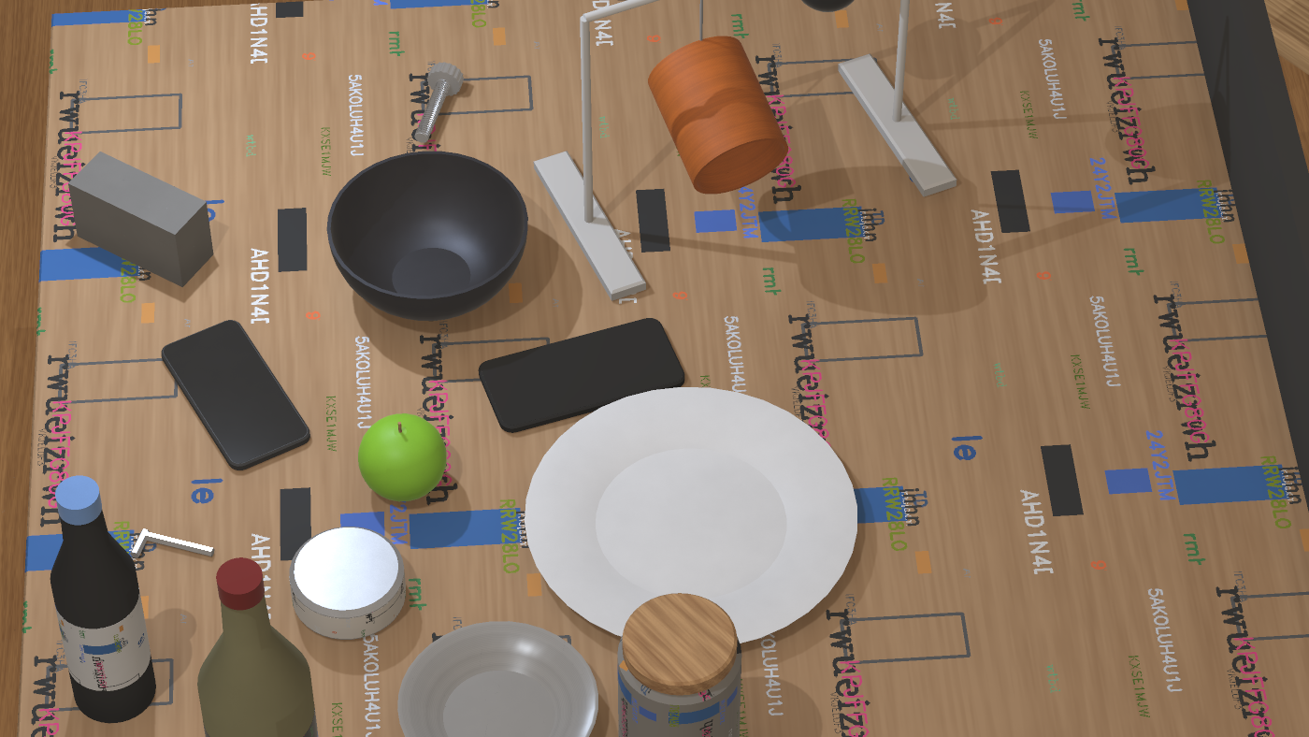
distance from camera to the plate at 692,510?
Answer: The range from the camera to the plate at 692,510 is 2.80 meters.
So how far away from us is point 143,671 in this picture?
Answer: The distance between the camera and point 143,671 comes out to 2.66 meters.
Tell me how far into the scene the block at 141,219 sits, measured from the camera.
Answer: Seen from the camera, the block at 141,219 lies at a depth of 2.92 meters.
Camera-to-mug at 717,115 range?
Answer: In camera coordinates, the mug at 717,115 has a depth of 2.86 meters.
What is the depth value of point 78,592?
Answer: Point 78,592 appears at a camera distance of 2.57 meters.
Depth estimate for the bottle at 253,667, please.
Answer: The camera sees the bottle at 253,667 at a depth of 2.43 meters.
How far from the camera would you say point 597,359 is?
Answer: The distance between the lens and point 597,359 is 2.89 meters.
